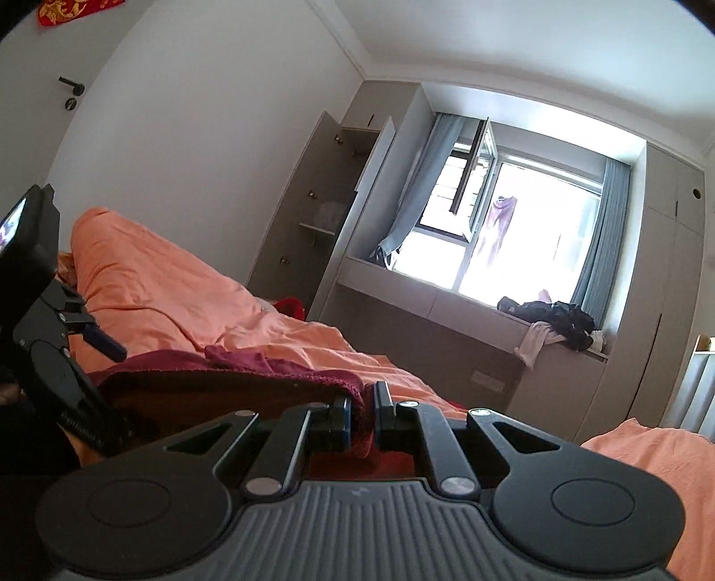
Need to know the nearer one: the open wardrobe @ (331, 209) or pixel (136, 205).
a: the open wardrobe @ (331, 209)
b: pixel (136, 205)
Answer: b
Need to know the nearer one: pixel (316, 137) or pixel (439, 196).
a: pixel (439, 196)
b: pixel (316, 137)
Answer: b
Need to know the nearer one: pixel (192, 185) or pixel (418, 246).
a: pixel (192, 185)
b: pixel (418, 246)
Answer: a
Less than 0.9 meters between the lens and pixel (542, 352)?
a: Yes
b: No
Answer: b
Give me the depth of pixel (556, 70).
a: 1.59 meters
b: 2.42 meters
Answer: a
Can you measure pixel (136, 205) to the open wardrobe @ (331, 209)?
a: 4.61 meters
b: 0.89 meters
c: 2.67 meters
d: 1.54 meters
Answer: d
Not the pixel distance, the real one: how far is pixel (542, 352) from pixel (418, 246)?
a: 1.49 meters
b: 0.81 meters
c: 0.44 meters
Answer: a
